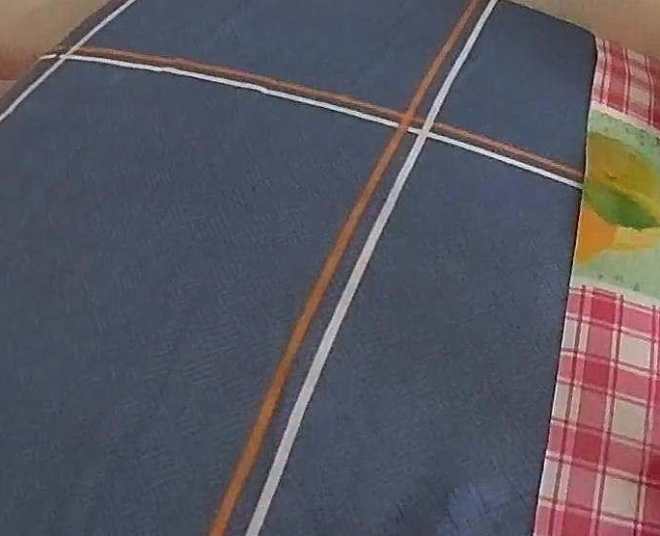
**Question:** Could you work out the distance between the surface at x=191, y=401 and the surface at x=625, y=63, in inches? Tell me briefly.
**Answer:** Between the surface at x=191, y=401 and the surface at x=625, y=63, the distance is 11.4 inches.

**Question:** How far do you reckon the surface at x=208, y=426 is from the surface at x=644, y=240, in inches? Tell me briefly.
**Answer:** The distance separating the surface at x=208, y=426 and the surface at x=644, y=240 is roughly 6.9 inches.

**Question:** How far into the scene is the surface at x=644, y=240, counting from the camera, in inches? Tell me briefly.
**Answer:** Seen from the camera, the surface at x=644, y=240 lies at a depth of 8.3 inches.

